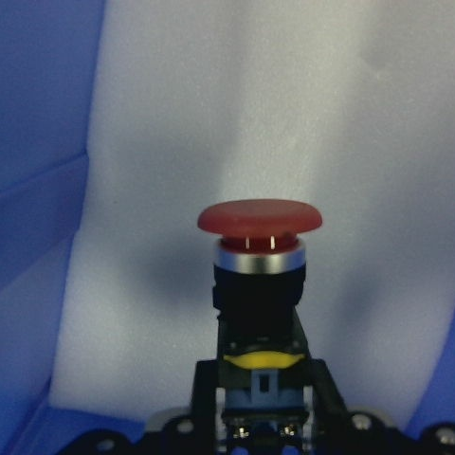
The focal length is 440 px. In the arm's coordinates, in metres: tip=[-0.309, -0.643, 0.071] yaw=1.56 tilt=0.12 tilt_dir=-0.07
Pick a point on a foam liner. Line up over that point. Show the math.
Foam liner: at (378, 113)
Where the gripper would land: (259, 386)
Offset right in the image: about 0.050 m
Offset up in the image: about 0.096 m
Image right, in the arm's axes = (cos(yaw), sin(yaw)) = (cos(1.56), sin(1.56)) = (0.011, 1.000)
Image up, in the arm's axes = (-sin(yaw), cos(yaw)) = (-1.000, 0.011)
Move = offset right * image right + offset up * image up = 0.050 * (0.011, 1.000) + 0.096 * (-1.000, 0.011) = (-0.095, 0.051) m
Target = tip + move = (-0.309, -0.643) + (-0.095, 0.051) = (-0.404, -0.592) m
Length of the move = sqrt((-0.095)^2 + 0.051^2) = 0.108 m
Already lined up (within 0.02 m)? 0.108 >= 0.02, so no
